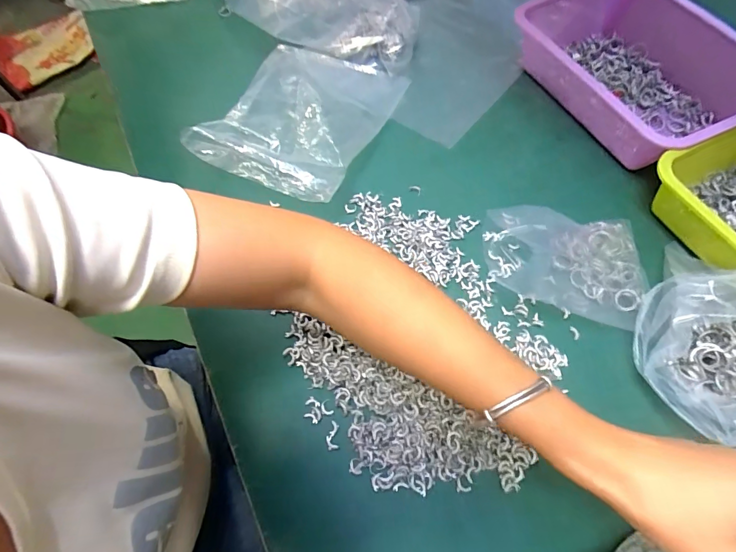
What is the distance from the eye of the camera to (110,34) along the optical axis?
2.426 ft

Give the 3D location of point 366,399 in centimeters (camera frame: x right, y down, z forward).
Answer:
(-0.1, 12.0, 38.7)

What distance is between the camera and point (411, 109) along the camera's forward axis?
59.1 centimetres

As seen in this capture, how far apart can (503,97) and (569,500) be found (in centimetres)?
51.3

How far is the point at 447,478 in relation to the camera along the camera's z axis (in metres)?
0.36

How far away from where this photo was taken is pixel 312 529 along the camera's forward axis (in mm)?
345

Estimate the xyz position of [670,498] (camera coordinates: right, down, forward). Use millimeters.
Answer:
(148, 109, 195)

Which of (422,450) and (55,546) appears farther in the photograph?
(422,450)

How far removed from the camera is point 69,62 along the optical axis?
1.86m

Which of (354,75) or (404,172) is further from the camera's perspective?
(354,75)

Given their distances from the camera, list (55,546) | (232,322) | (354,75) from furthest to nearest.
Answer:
(354,75)
(232,322)
(55,546)

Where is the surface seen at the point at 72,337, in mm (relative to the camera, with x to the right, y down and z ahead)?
(-166, 34, 224)

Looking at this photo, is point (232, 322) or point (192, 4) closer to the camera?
point (232, 322)

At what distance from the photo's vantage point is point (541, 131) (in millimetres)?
561

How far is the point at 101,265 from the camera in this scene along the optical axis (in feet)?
0.67

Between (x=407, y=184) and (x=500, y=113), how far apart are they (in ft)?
0.63

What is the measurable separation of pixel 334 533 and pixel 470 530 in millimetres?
117

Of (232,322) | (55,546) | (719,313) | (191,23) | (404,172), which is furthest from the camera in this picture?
(191,23)

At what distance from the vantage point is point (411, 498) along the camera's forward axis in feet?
1.16

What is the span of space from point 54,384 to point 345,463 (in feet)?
0.80

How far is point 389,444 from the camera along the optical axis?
0.37m

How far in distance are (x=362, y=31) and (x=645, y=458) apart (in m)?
0.67

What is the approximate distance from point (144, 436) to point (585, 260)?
449 mm
